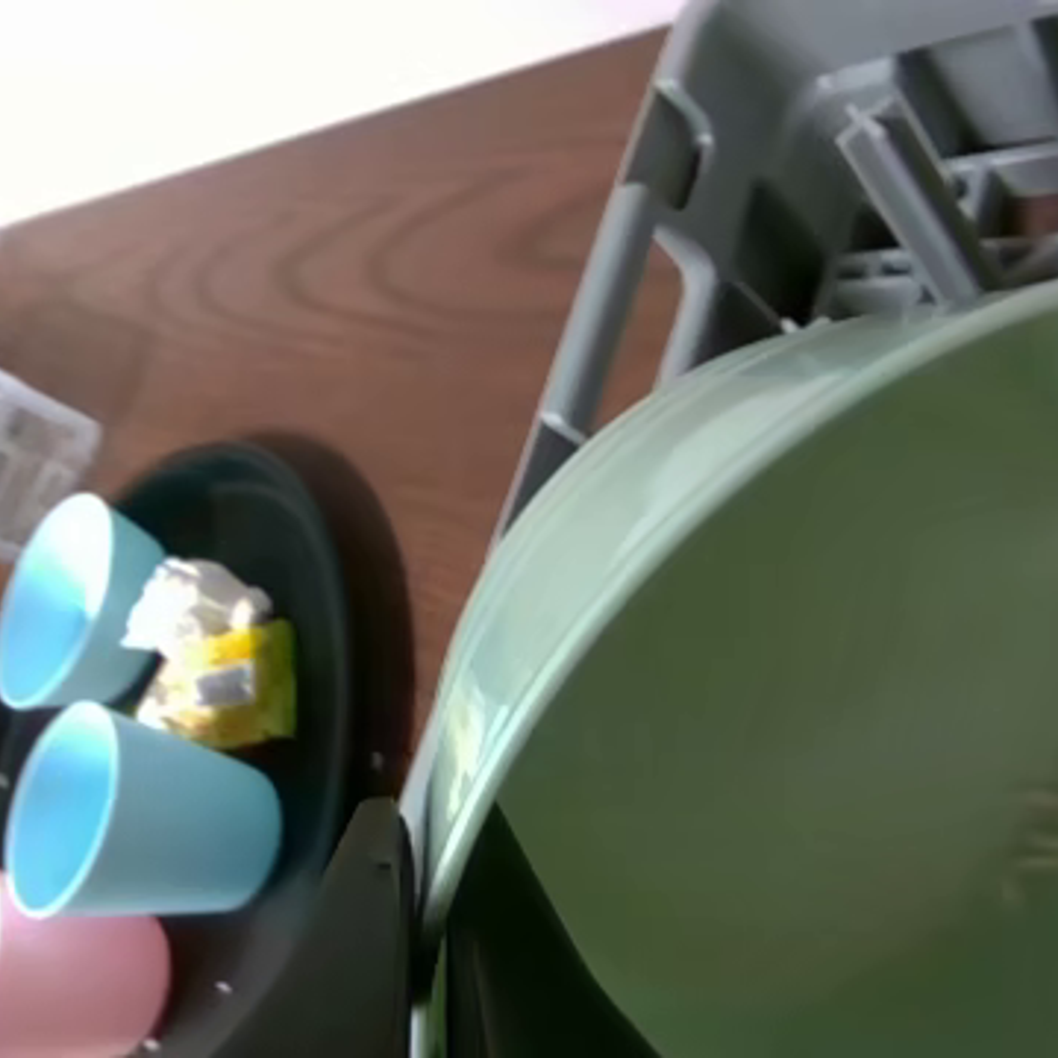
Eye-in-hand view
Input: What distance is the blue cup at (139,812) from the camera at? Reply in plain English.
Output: Maybe 33.0 cm.
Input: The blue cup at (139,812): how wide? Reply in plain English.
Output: It's about 6.5 cm across.
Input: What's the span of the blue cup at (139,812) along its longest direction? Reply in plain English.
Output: Approximately 10.4 cm.
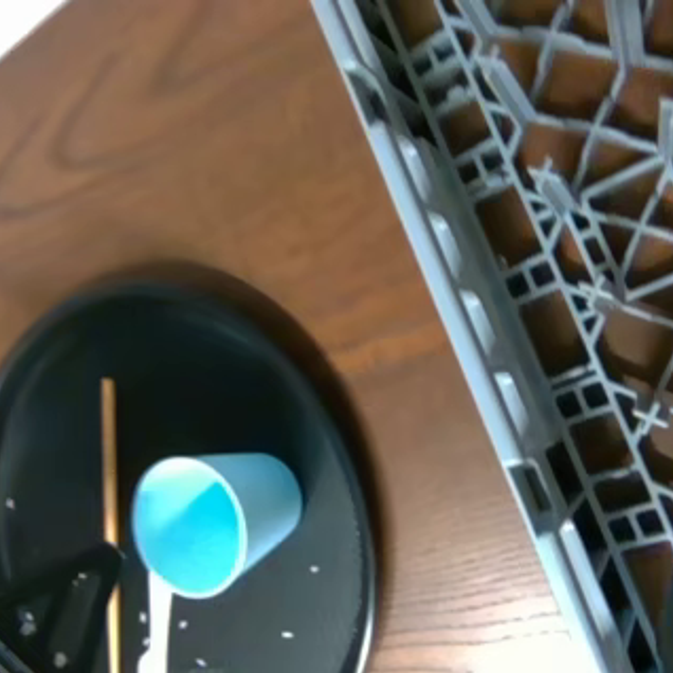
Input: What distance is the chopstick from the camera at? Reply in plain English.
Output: Maybe 50.8 cm.
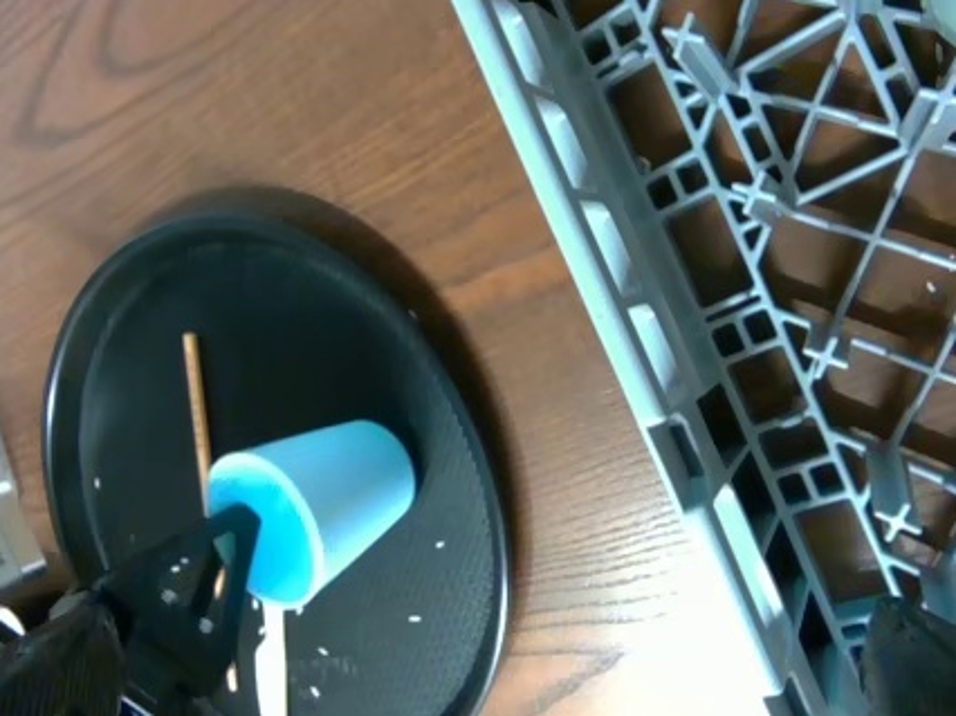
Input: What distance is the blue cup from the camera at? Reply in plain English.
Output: Maybe 33.1 cm.
